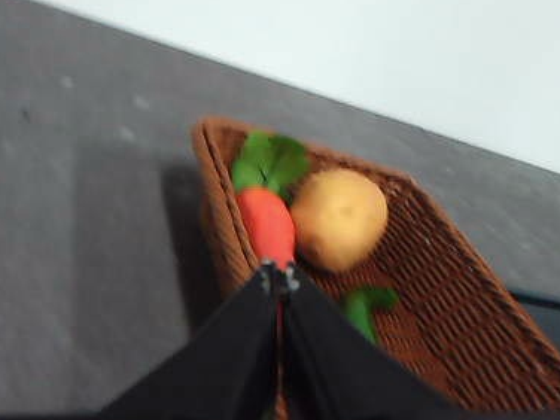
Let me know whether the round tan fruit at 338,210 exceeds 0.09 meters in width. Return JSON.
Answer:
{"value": false}
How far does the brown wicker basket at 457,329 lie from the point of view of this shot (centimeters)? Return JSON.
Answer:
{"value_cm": 42.1}
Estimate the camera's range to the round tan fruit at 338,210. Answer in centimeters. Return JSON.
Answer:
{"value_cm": 41.9}
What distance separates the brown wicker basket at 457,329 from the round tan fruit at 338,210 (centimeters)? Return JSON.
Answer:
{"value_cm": 10.5}
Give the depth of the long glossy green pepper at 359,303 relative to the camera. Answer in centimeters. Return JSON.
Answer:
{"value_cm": 40.0}
